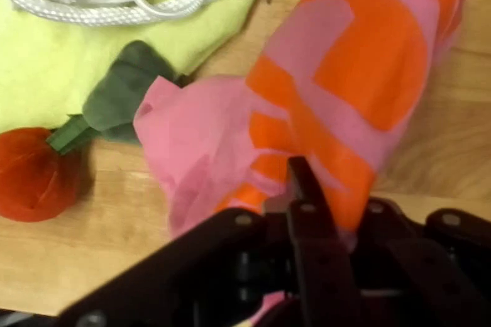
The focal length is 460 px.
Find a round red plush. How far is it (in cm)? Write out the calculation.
Location: (25, 175)
Edges: (33, 127), (33, 222)
Span in pixels = 222 − 127 = 95 px
Actual span ≈ 7.7 cm
Distance = focal length × actual span ÷ span in pixels = 460 × 7.7 ÷ 95 = 37.3 cm
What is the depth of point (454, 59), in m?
0.359
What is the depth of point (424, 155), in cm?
37.1
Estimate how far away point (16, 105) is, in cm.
42.8
